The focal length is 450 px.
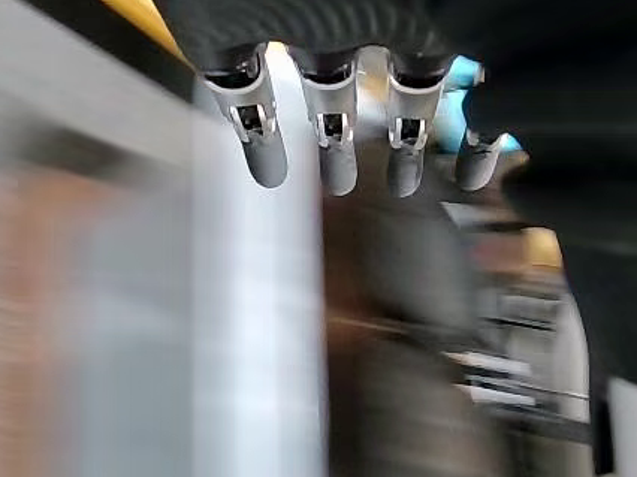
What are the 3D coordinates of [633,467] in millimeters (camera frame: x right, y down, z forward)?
(47, 34, 60)

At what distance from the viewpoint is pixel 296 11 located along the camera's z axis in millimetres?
78

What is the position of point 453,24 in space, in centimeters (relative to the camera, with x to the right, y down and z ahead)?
(1.9, -2.9, 6.2)

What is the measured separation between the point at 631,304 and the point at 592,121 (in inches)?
0.89

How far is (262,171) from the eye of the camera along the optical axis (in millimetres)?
158

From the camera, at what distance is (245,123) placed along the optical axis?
0.459 feet

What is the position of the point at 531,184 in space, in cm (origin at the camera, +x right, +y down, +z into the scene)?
(3.0, -0.7, 6.1)

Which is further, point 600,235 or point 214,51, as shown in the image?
point 214,51

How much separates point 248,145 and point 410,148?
0.182 feet

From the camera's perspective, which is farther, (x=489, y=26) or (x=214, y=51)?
(x=214, y=51)

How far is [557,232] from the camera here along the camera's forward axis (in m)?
0.06

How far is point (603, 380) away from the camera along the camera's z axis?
2.35 inches

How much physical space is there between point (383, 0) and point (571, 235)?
0.148 feet

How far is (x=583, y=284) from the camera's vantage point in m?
0.06

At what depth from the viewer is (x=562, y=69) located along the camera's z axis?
0.05 meters

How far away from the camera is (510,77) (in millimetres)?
57

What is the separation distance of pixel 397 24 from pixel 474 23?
2.1 cm

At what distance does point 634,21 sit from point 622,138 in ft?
0.04

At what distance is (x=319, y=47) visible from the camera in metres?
0.09

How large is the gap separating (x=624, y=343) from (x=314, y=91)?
11.0cm
